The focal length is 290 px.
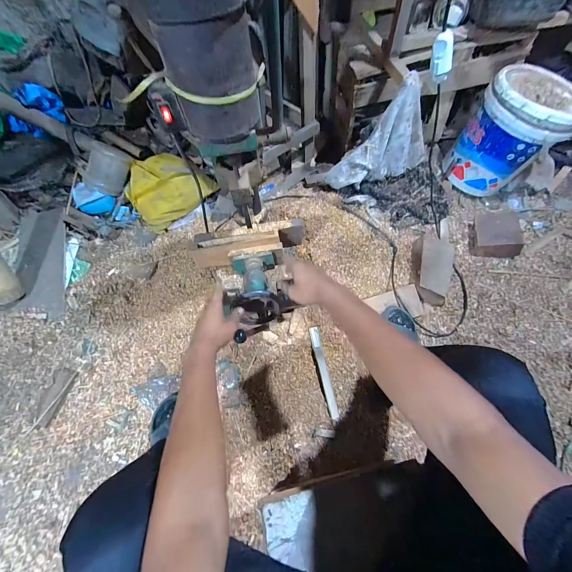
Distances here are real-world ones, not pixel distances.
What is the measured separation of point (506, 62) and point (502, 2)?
0.660 ft

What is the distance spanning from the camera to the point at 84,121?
1162 mm

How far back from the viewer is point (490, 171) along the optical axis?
1.084m

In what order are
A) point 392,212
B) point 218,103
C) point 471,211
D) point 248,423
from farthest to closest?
point 471,211
point 392,212
point 248,423
point 218,103

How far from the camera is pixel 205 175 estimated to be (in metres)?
1.129

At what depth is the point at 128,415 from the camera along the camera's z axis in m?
0.808

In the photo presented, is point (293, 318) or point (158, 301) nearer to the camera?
point (293, 318)

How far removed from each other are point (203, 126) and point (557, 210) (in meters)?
1.410

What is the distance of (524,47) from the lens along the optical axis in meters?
0.954

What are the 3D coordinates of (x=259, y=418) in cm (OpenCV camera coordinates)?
(-7.3, 36.2, 78.8)

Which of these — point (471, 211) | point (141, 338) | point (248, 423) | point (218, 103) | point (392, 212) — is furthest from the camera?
point (471, 211)

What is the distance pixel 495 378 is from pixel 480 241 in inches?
33.52

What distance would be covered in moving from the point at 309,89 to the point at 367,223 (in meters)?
0.502

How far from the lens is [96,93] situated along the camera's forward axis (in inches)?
45.59

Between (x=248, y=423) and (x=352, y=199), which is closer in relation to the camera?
(x=248, y=423)

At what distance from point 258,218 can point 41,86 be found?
40.81 inches

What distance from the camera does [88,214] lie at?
3.817ft

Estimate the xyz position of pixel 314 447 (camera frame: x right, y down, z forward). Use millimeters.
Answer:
(74, 418, 745)

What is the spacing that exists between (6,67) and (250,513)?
1702 millimetres

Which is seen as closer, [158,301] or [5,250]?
[158,301]

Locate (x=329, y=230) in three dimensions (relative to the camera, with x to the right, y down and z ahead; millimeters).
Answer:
(140, -178, 926)

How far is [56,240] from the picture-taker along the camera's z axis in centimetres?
110.5

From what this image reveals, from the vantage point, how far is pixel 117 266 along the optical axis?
106.8cm
